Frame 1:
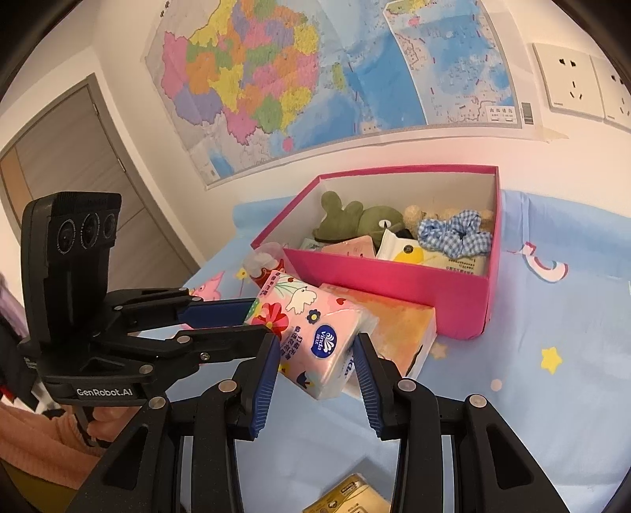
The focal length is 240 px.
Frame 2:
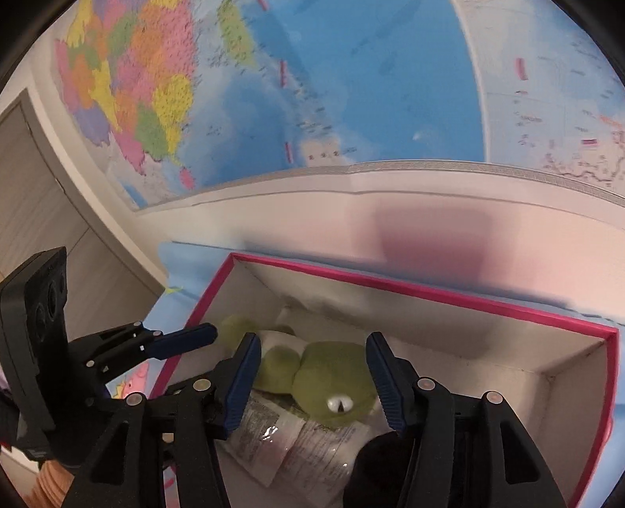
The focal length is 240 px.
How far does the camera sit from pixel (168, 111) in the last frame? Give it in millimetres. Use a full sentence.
The camera's distance to pixel (168, 111) in the last frame comes out to 162 mm.

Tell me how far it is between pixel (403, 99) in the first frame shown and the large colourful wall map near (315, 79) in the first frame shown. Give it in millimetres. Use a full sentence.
The Euclidean distance from pixel (403, 99) in the first frame shown to the large colourful wall map near (315, 79) in the first frame shown measures 143 mm.

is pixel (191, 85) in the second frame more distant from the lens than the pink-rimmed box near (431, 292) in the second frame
Yes.

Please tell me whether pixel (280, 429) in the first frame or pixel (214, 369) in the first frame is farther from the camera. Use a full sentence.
Comparing pixel (214, 369) in the first frame and pixel (280, 429) in the first frame, the more distant object is pixel (214, 369) in the first frame.

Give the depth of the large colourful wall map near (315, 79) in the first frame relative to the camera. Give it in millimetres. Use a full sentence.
The estimated depth of the large colourful wall map near (315, 79) in the first frame from the camera is 289 mm.

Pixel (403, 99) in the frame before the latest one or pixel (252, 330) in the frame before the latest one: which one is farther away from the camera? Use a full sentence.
Between pixel (403, 99) in the frame before the latest one and pixel (252, 330) in the frame before the latest one, the one lying at greater depth is pixel (403, 99) in the frame before the latest one.

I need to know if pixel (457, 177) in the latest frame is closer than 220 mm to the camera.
Yes.

